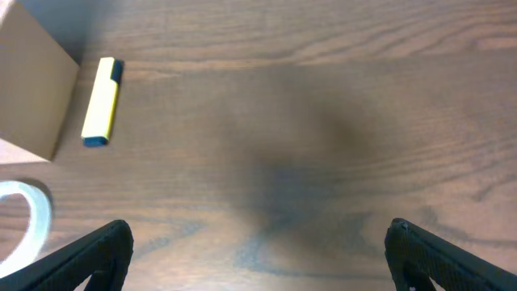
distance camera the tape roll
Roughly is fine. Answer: 24 centimetres
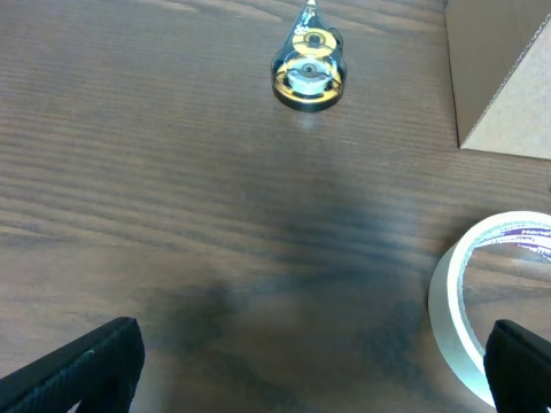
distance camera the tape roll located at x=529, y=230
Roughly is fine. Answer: 18 centimetres
